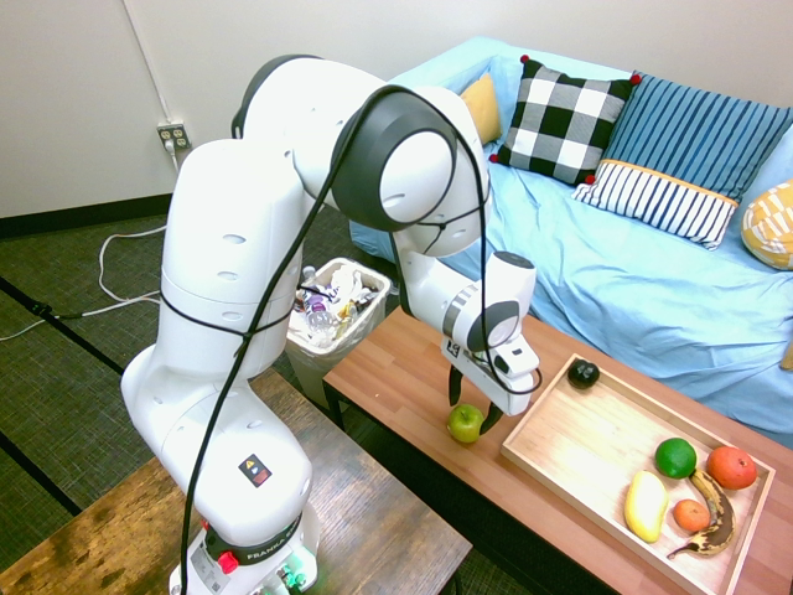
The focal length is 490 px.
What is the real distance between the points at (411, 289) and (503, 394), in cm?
24.8
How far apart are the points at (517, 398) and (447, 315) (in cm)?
20.1
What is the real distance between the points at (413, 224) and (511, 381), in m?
0.372
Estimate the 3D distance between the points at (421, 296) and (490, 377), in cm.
21.0
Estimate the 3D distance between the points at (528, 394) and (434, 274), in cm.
26.4
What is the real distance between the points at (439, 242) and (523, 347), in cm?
35.0
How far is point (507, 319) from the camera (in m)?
0.729
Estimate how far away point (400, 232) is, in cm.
62.7
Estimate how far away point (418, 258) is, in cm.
70.6
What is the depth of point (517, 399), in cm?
81.1
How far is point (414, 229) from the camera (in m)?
0.560
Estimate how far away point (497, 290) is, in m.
0.732
